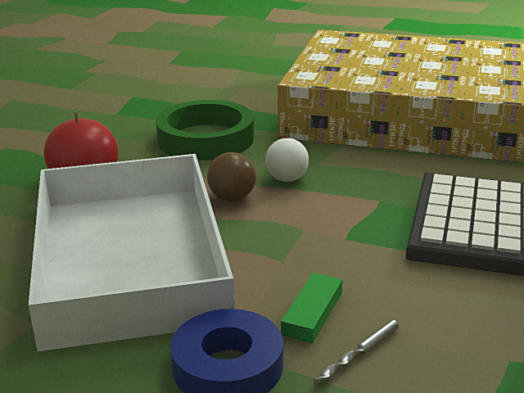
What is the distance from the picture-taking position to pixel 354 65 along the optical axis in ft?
2.732

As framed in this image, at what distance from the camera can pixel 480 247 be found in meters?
0.596

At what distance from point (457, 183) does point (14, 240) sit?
37.6 cm

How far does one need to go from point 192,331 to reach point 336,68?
405mm

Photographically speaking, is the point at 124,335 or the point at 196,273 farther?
the point at 196,273

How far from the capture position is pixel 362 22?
1.171 meters

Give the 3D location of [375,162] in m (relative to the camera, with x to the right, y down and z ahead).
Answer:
(0.109, -0.033, 0.760)

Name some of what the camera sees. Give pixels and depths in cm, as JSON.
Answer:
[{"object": "block", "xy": [311, 308], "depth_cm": 53.8}]

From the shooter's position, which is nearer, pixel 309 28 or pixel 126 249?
pixel 126 249

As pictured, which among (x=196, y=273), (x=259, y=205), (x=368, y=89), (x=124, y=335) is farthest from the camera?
(x=368, y=89)

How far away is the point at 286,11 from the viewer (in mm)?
1232

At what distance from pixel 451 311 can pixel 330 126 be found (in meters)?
0.289

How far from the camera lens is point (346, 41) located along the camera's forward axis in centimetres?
90.4

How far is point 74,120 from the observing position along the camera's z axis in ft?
2.322

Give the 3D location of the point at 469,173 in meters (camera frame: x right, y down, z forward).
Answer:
(0.193, -0.021, 0.736)

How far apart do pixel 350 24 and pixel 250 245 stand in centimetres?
61.9

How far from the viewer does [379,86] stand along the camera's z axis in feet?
2.548

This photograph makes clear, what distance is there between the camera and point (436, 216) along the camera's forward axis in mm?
637
